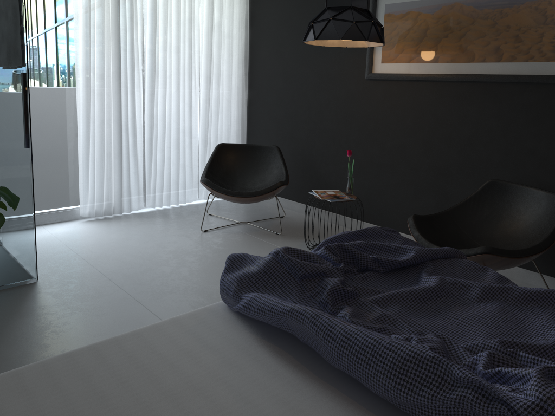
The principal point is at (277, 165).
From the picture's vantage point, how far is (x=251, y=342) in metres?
1.54

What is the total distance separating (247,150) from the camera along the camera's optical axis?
461cm

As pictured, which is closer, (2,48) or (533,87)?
(2,48)

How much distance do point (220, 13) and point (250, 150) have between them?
145 cm

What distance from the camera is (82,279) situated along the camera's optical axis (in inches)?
119

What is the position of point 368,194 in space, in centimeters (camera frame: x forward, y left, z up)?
(414, -79, -25)

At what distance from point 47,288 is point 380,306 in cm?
214

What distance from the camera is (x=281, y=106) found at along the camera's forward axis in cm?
489

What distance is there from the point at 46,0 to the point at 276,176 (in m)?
2.42

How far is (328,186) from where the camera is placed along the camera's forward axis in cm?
449

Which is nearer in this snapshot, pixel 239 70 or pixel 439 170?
pixel 439 170

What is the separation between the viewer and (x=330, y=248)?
6.13 feet

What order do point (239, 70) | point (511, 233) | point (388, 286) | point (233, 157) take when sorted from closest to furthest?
point (388, 286) → point (511, 233) → point (233, 157) → point (239, 70)

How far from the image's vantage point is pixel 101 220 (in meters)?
4.28

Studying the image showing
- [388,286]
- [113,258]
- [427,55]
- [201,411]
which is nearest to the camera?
[201,411]

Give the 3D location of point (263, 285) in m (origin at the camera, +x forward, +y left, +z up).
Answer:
(1.69, 0.05, -0.42)

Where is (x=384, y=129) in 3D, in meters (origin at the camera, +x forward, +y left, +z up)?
(3.97, -0.89, 0.29)

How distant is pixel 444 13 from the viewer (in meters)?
3.48

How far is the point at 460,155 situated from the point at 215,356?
8.61 feet

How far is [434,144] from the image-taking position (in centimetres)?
364

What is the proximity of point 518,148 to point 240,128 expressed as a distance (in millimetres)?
2872

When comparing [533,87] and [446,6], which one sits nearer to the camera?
[533,87]

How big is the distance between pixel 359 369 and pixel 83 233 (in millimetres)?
3244
